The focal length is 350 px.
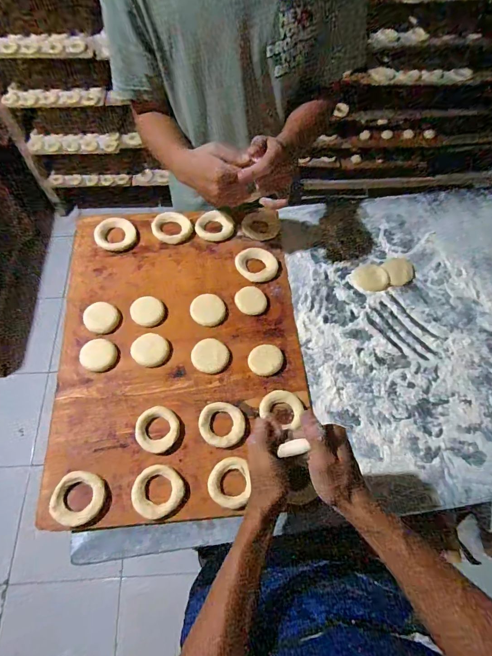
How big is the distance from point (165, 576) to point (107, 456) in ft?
3.424

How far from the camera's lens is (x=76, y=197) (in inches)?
74.94

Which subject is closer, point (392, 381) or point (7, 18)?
point (392, 381)

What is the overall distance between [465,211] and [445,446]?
532 millimetres

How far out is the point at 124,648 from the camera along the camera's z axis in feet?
3.702

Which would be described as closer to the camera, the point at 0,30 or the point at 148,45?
the point at 148,45

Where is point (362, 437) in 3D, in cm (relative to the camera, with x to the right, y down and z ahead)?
(18.7, 17.8, 56.1)

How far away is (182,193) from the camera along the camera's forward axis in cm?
91.3

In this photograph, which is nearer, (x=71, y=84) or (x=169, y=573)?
(x=169, y=573)

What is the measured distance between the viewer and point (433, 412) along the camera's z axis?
1.929ft

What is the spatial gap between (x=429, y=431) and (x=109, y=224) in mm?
715

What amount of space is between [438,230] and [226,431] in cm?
61.9

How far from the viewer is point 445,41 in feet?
4.439

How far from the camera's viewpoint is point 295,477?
443mm

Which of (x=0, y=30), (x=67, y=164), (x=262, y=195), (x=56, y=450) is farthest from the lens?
(x=67, y=164)

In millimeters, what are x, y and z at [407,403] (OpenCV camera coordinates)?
(272, 128, 591)

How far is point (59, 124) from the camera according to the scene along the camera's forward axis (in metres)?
1.606

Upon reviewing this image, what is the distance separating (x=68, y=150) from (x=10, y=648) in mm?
2025

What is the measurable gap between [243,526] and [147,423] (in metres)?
0.223

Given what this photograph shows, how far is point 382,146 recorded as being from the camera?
168.4cm

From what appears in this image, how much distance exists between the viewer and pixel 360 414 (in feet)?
1.907

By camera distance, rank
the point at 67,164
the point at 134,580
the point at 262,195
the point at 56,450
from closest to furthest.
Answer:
1. the point at 56,450
2. the point at 262,195
3. the point at 134,580
4. the point at 67,164

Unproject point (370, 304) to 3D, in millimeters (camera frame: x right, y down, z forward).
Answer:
(240, -44, 681)
